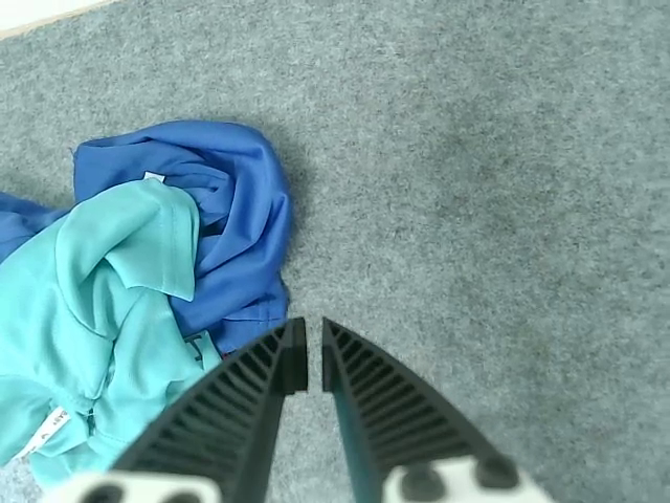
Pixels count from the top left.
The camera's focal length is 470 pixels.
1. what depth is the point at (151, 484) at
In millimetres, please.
73 millimetres.
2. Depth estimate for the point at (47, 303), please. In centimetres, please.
23.7 centimetres.
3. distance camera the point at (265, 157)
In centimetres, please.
28.0 centimetres.
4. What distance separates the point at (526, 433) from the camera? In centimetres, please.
27.6 centimetres.
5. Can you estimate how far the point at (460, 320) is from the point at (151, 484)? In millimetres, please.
239 millimetres.
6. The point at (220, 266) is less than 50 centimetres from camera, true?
Yes.
